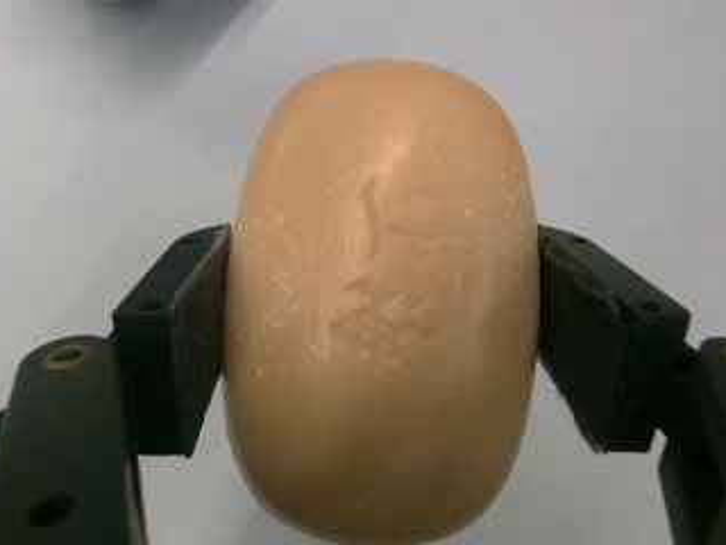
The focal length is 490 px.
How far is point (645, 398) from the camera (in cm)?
7.5
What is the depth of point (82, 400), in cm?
6.3
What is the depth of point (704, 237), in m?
0.190
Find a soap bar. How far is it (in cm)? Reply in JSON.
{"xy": [382, 309], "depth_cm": 7.9}
